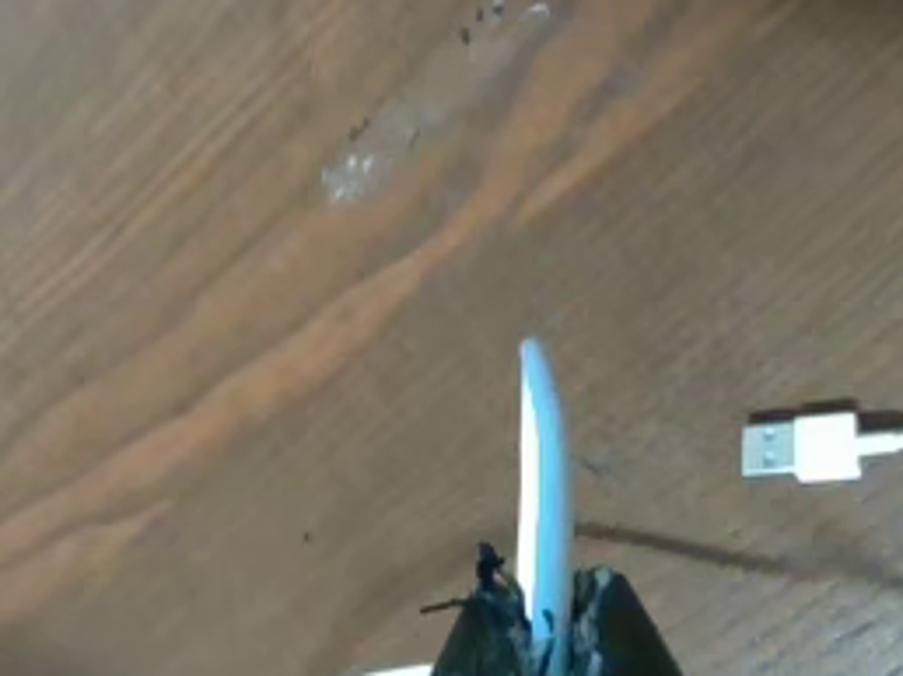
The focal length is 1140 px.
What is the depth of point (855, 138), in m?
0.253
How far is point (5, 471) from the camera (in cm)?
37.3
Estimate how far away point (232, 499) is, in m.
0.329
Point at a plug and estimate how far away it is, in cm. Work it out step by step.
Pixel: (799, 446)
Edges: (743, 446), (855, 446)
Size in the image = 855 - 743 = 112 px
True size ≈ 2.5 cm
Distance from the camera = focal length * true size / size in the image = 1140 * 2.5 / 112 = 25.4 cm
